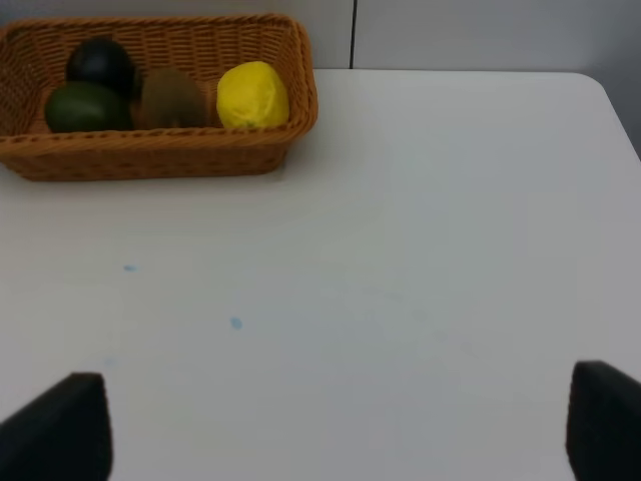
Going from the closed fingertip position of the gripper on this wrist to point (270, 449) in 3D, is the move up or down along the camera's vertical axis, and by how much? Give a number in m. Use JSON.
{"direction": "down", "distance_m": 0.086}

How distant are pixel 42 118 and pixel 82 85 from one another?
0.244 feet

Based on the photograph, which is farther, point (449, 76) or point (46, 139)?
point (449, 76)

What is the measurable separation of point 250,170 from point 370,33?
0.193 m

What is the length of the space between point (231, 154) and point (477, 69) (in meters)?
0.285

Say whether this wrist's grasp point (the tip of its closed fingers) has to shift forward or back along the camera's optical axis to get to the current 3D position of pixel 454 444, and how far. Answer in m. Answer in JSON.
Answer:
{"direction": "forward", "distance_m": 0.229}

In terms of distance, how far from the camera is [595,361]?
15.21 inches

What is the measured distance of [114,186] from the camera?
48.5cm

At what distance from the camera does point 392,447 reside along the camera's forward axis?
1.136 feet

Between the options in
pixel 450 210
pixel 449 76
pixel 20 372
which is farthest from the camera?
pixel 449 76

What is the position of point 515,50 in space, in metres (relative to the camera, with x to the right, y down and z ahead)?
(0.189, -0.186, 0.586)

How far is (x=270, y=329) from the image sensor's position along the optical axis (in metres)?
0.398

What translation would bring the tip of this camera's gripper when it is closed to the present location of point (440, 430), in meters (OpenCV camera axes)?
(0.066, 0.078, 0.234)

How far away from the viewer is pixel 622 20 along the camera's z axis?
0.563 m

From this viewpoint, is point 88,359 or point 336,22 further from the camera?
point 336,22

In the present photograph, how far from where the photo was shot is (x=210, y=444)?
0.346 m

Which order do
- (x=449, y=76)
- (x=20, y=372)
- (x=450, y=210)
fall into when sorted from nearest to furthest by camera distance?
(x=20, y=372) → (x=450, y=210) → (x=449, y=76)

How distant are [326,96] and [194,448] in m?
0.351

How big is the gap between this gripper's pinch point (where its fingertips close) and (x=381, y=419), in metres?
0.250

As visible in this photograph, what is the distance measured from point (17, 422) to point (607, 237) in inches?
17.65

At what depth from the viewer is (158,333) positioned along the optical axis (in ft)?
1.294

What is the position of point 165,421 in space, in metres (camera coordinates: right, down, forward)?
(-0.089, 0.103, 0.354)

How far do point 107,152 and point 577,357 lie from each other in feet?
1.145

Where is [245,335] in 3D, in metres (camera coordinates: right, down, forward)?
(-0.048, 0.059, 0.394)

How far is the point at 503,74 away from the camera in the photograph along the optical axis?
1.972 feet

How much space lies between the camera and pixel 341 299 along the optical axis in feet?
1.361

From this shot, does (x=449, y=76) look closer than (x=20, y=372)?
No
